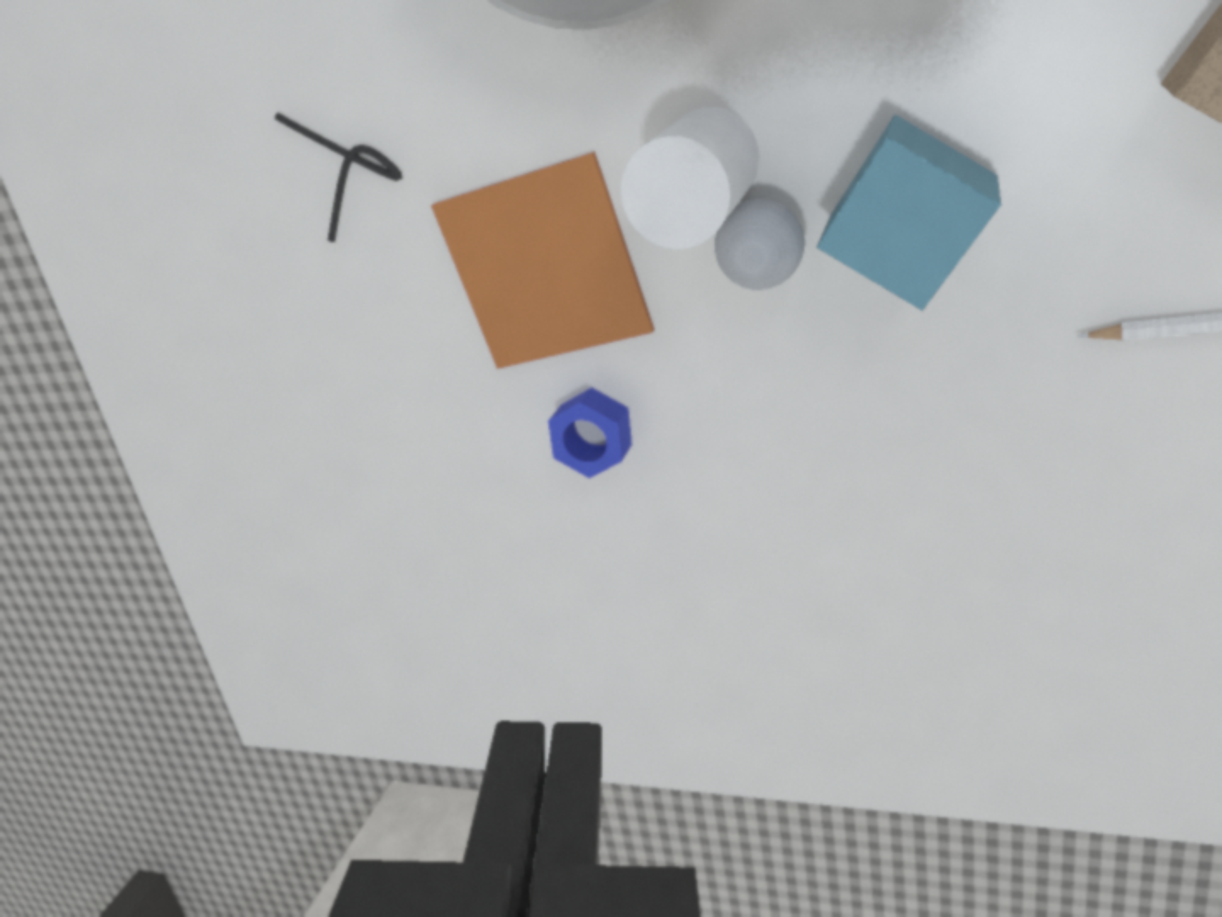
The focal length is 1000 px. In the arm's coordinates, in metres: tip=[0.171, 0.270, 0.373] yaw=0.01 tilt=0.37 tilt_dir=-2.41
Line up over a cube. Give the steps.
Cube: at (910, 213)
Where the gripper would land: (824, 190)
Offset right in the picture ≈ 0.038 m
Offset up in the picture ≈ 0.007 m (measured parallel to the ground, though from here the point appears below the landing spot)
Picture right, in the arm's axes = (cos(yaw), sin(yaw)) = (cos(0.01), sin(0.01)) = (1.000, 0.010)
Picture up, in the arm's axes = (-sin(yaw), cos(yaw)) = (-0.010, 1.000)
Move = offset right × picture right + offset up × picture up = 0.038 × (1.000, 0.010) + 0.007 × (-0.010, 1.000) = (0.038, 0.007) m
New position = tip + move = (0.171, 0.270) + (0.038, 0.007) = (0.209, 0.277) m
Distance to move = √(0.038² + 0.007²) = 0.039 m
Lined up to begin with (within 0.02 m)? 0.039 ≥ 0.02, so no
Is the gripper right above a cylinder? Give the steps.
Cylinder: at (689, 177)
Where the gripper would land: (824, 190)
Offset right in the picture ≈ -0.046 m
Offset up in the picture ≈ 0.017 m
Picture right, in the arm's axes = (cos(yaw), sin(yaw)) = (cos(0.01), sin(0.01)) = (1.000, 0.010)
Picture up, in the arm's axes = (-sin(yaw), cos(yaw)) = (-0.010, 1.000)
Move = offset right × picture right + offset up × picture up = -0.046 × (1.000, 0.010) + 0.017 × (-0.010, 1.000) = (-0.046, 0.017) m
New position = tip + move = (0.171, 0.270) + (-0.046, 0.017) = (0.125, 0.287) m
Distance to move = √((-0.046)² + 0.017²) = 0.049 m
Lined up (within 0.02 m)? 0.049 ≥ 0.02, so no
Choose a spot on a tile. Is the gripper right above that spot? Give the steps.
Tile: at (545, 262)
Where the gripper would land: (824, 190)
Offset right in the picture ≈ -0.131 m
Offset up in the picture ≈ -0.045 m
Picture right, in the arm's axes = (cos(yaw), sin(yaw)) = (cos(0.01), sin(0.01)) = (1.000, 0.010)
Picture up, in the arm's axes = (-sin(yaw), cos(yaw)) = (-0.010, 1.000)
Move = offset right × picture right + offset up × picture up = -0.131 × (1.000, 0.010) + (-0.045) × (-0.010, 1.000) = (-0.131, -0.046) m
New position = tip + move = (0.171, 0.270) + (-0.131, -0.046) = (0.040, 0.224) m
Distance to move = √((-0.131)² + (-0.046)²) = 0.139 m
Lined up (within 0.02 m)? 0.139 ≥ 0.02, so no
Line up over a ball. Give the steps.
Ball: at (759, 245)
Where the gripper would land: (824, 190)
Offset right in the picture ≈ -0.021 m
Offset up in the picture ≈ -0.016 m
Picture right, in the arm's axes = (cos(yaw), sin(yaw)) = (cos(0.01), sin(0.01)) = (1.000, 0.010)
Picture up, in the arm's axes = (-sin(yaw), cos(yaw)) = (-0.010, 1.000)
Move = offset right × picture right + offset up × picture up = -0.021 × (1.000, 0.010) + (-0.016) × (-0.010, 1.000) = (-0.021, -0.016) m
New position = tip + move = (0.171, 0.270) + (-0.021, -0.016) = (0.150, 0.254) m
Distance to move = √((-0.021)² + (-0.016)²) = 0.026 m
Lined up to begin with (within 0.02 m)? 0.026 ≥ 0.02, so no
